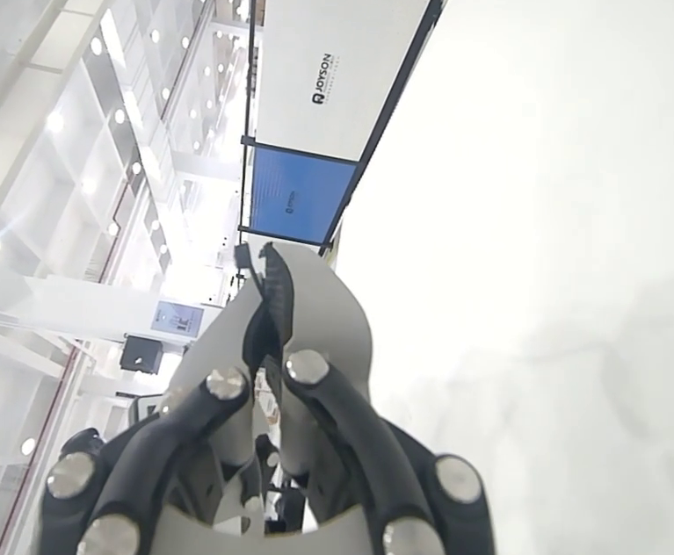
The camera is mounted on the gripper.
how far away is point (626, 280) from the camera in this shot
0.156 m
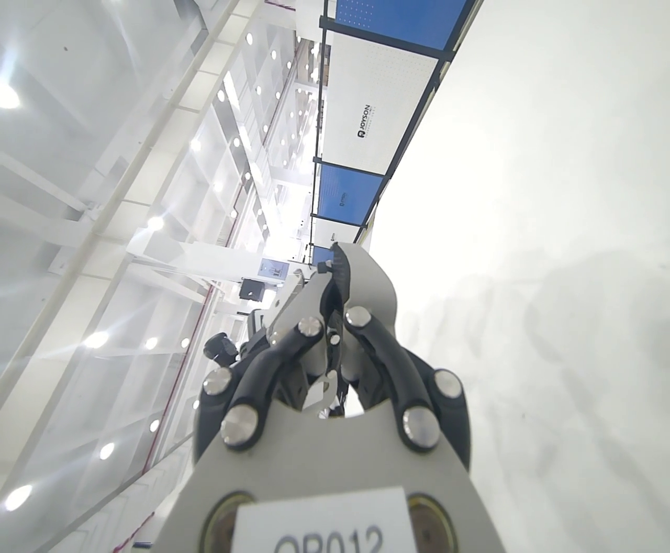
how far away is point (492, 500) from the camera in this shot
0.138 m
